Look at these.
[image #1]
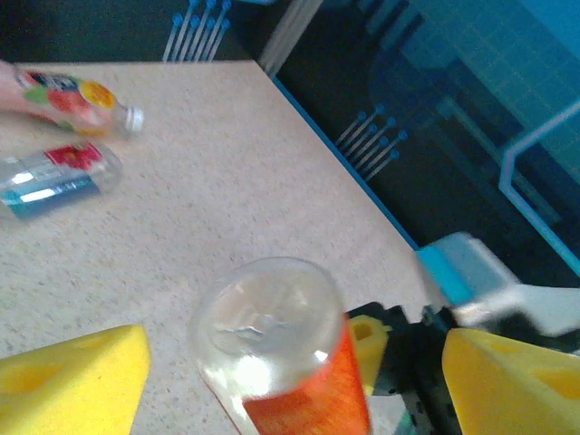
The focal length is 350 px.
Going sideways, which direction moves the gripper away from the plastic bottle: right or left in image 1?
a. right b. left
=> a. right
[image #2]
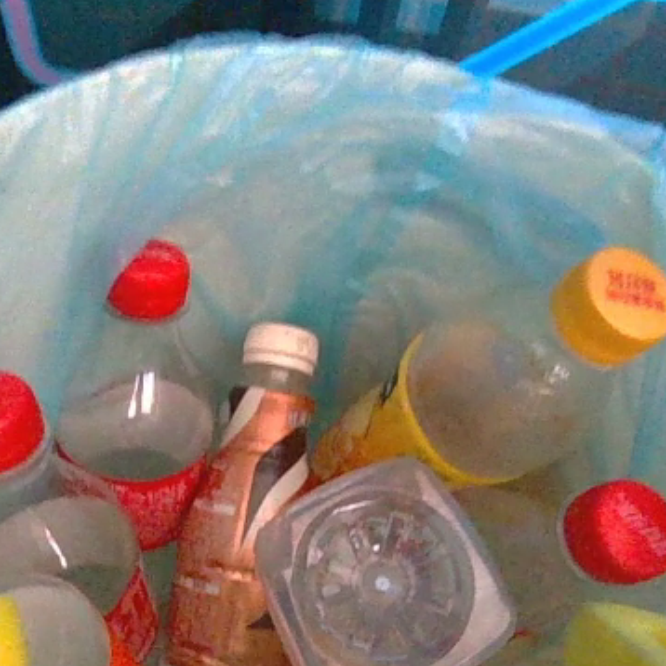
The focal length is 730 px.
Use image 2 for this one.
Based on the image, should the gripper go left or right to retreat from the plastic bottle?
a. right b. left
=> b. left
